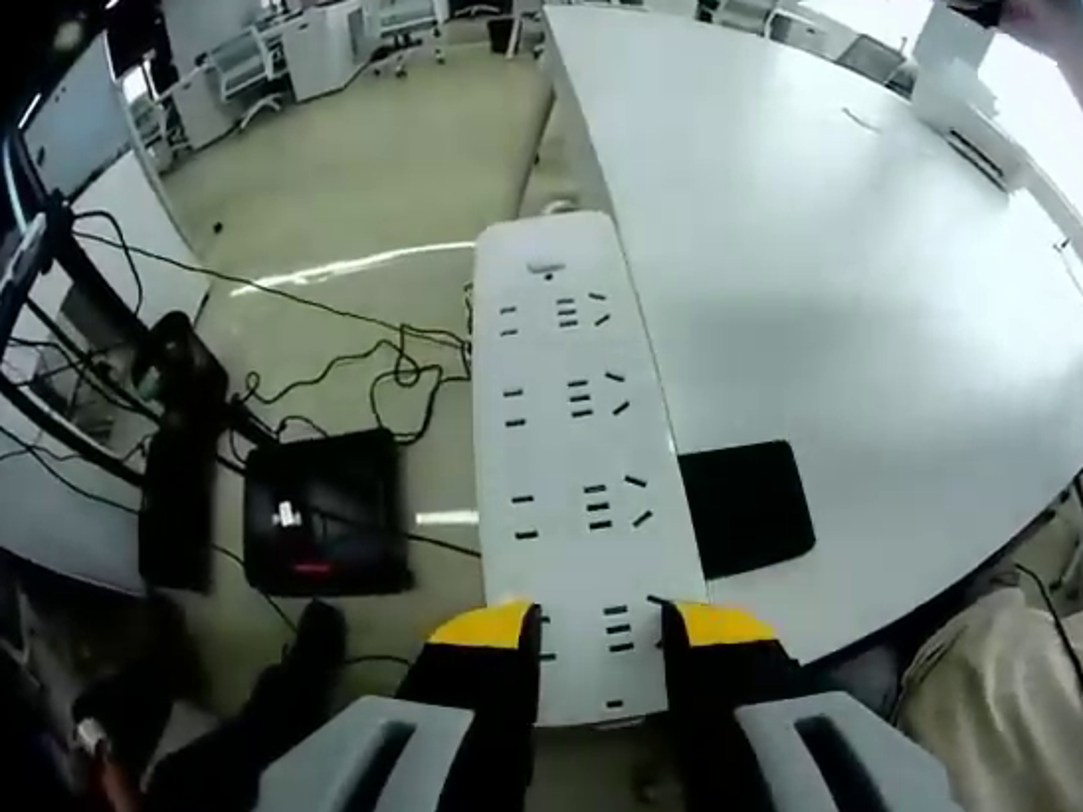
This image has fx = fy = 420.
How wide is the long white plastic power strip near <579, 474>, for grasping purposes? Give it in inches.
2.8 inches

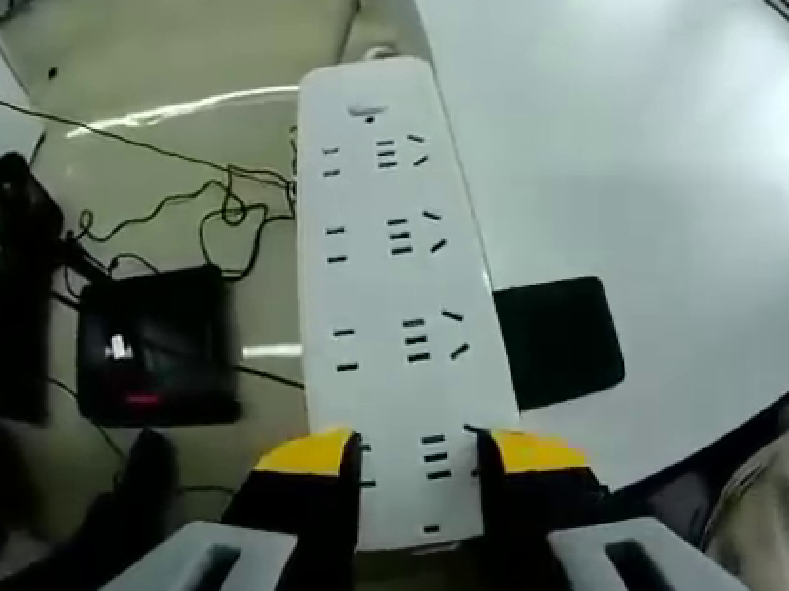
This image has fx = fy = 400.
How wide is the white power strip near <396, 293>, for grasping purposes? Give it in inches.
2.8 inches

